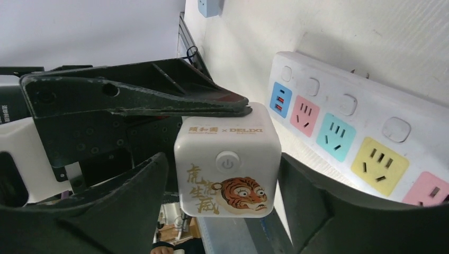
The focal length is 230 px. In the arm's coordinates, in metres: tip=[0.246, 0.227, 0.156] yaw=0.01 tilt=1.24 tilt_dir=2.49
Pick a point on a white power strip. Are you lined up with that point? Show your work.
White power strip: pixel (375, 129)
Spot straight below the gripper: (343, 135)
Offset right in the picture ≈ 0.025 m
Offset up in the picture ≈ 0.011 m
Picture right, in the arm's axes = (cos(yaw), sin(yaw)) = (cos(0.01), sin(0.01)) = (1.000, 0.010)
Picture up, in the arm's axes = (-sin(yaw), cos(yaw)) = (-0.010, 1.000)
Move = offset right × picture right + offset up × picture up = 0.025 × (1.000, 0.010) + 0.011 × (-0.010, 1.000) = (0.025, 0.011) m
Target = tip + move = (0.246, 0.227) + (0.025, 0.011) = (0.271, 0.238) m
Distance to move = √(0.025² + 0.011²) = 0.027 m
Lined up (within 0.02 m)? 0.027 ≥ 0.02, so no
